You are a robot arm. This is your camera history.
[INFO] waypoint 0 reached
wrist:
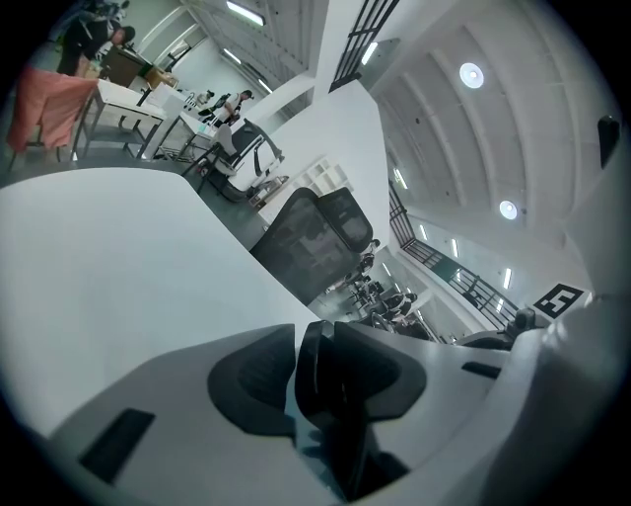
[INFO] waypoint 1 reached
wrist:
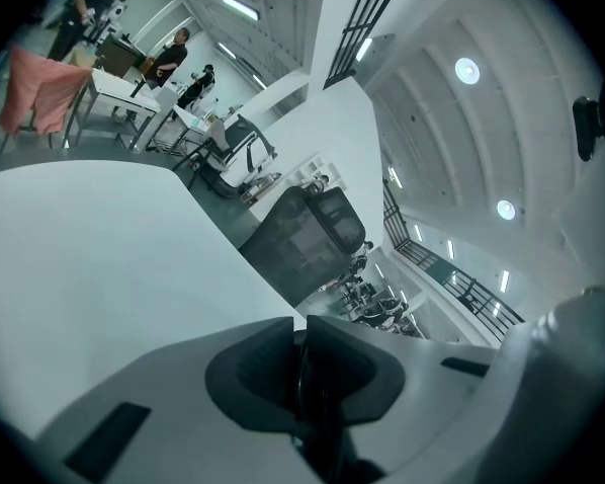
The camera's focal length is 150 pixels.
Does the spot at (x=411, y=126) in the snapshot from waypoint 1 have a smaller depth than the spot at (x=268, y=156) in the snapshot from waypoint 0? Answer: No.
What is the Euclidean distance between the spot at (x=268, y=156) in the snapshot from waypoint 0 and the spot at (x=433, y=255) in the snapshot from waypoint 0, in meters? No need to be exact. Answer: 6.2
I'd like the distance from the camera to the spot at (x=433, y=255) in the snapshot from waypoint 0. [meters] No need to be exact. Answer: 4.8
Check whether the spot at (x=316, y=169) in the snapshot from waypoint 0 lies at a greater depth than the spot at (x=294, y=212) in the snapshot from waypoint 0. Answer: Yes.
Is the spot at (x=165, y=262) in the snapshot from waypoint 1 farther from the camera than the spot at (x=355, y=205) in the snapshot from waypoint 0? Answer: No.
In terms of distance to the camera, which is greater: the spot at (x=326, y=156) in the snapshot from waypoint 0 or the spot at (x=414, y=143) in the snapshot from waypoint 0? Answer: spot at (x=414, y=143) in the snapshot from waypoint 0
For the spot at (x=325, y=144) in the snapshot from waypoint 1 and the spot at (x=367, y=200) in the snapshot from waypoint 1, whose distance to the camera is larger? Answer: spot at (x=367, y=200) in the snapshot from waypoint 1
